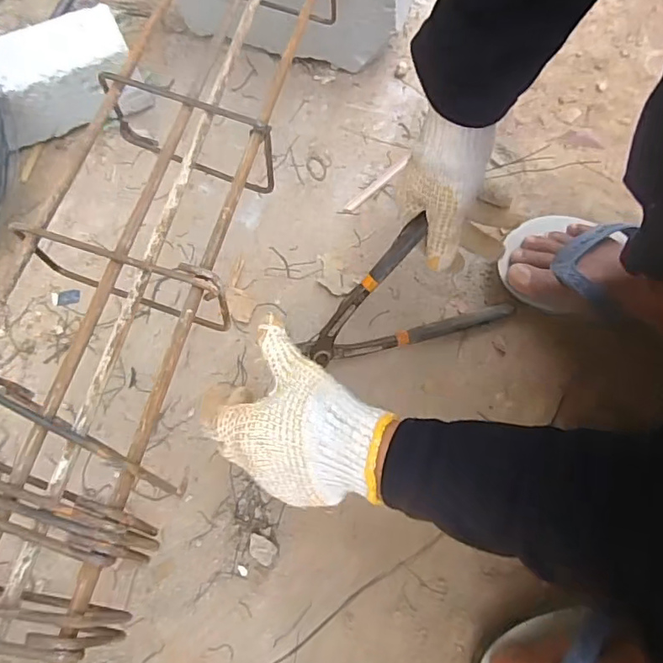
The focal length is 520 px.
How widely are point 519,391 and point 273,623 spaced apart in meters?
0.296

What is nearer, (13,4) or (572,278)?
(572,278)

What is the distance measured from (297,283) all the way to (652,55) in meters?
0.539

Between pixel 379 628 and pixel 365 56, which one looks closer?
pixel 379 628

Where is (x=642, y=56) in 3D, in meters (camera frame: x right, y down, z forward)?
(0.392, -0.347, 0.636)

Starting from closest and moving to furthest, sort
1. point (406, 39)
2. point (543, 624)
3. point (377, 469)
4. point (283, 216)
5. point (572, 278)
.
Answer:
point (377, 469)
point (543, 624)
point (572, 278)
point (283, 216)
point (406, 39)

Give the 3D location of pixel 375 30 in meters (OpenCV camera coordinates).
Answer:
(0.049, -0.334, 0.554)

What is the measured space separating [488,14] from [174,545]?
1.542 feet

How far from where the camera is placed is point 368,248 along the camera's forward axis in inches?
22.06

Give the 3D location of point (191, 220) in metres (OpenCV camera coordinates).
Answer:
(-0.155, -0.124, 0.567)

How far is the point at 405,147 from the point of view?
59.3 centimetres

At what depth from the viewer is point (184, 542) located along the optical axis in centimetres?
46.6

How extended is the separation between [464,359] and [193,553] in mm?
304

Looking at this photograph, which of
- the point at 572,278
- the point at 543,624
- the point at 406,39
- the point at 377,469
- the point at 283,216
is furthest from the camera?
the point at 406,39

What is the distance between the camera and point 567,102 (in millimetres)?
620

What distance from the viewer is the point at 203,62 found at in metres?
0.652

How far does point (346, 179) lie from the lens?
58.3 cm

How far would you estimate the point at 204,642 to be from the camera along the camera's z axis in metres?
0.438

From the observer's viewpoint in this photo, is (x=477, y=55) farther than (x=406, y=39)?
No

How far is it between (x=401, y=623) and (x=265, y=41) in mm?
637

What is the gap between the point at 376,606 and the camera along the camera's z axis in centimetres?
45.5

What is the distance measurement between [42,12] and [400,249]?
61.2 cm

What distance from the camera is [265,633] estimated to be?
443mm
